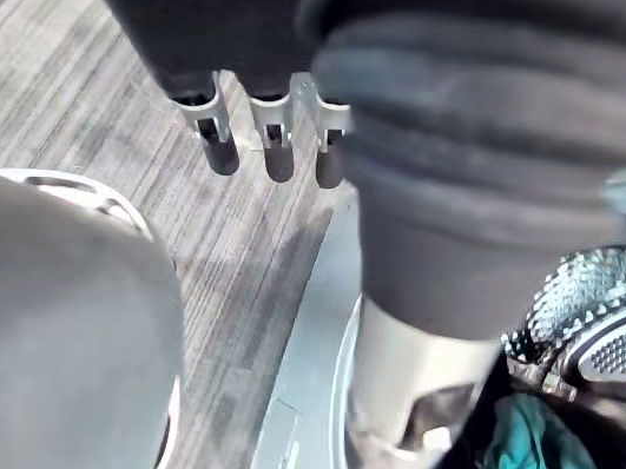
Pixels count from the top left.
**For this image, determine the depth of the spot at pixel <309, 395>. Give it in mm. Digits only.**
496

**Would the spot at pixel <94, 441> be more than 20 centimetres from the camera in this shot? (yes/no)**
no

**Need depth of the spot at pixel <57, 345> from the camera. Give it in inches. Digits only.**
5.0

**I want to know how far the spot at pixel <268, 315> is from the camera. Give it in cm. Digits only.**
62.3

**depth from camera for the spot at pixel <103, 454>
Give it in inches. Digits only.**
5.4

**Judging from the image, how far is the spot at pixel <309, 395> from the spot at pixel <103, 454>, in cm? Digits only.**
39.2

